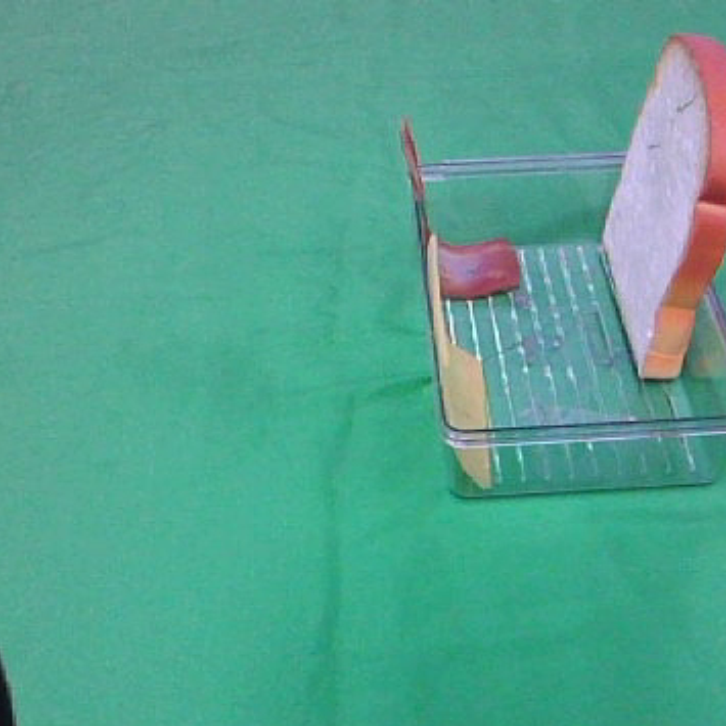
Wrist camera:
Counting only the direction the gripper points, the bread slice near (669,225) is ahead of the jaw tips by 35 cm.
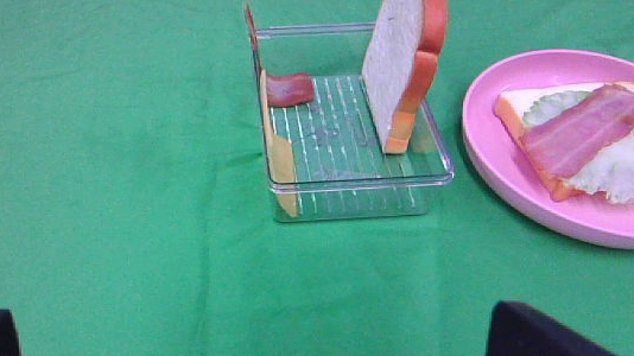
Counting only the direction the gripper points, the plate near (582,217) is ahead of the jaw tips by 30 cm.
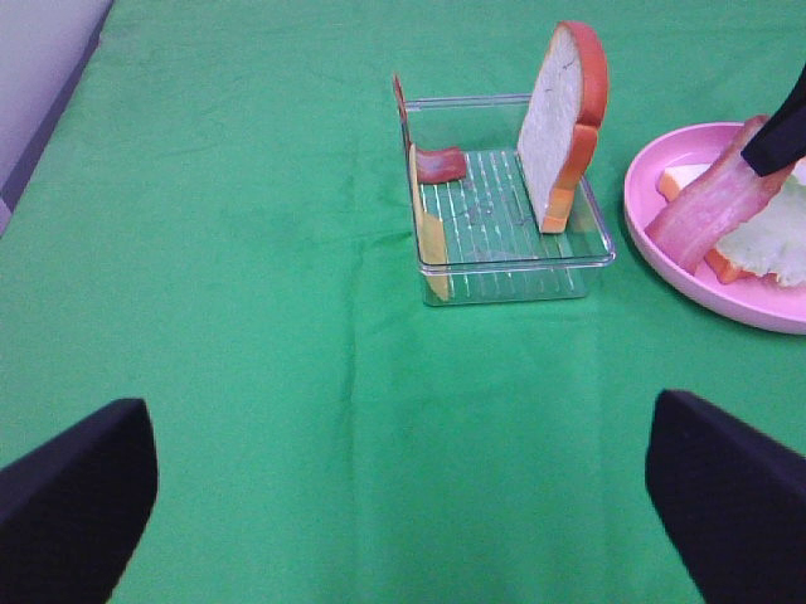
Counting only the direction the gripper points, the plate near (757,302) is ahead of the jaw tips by 30 cm.
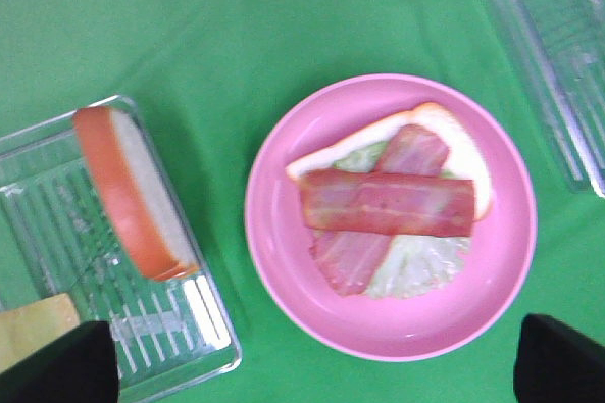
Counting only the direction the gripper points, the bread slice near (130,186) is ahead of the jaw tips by 13 cm.
